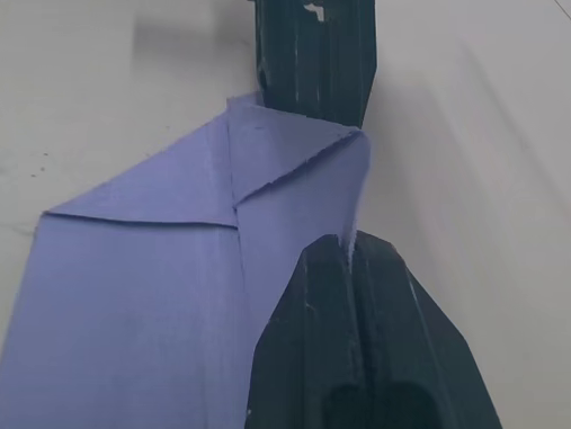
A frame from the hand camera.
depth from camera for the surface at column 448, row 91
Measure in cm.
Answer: ~20.9 centimeters
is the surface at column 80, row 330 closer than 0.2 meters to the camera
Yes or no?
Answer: Yes
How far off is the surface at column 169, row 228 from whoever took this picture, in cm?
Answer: ~13.0 centimeters
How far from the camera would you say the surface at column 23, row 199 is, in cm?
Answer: ~13.3 centimeters
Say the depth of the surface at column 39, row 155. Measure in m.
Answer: ~0.141 meters
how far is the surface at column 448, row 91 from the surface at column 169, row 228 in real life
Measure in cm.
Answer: ~15.2 centimeters
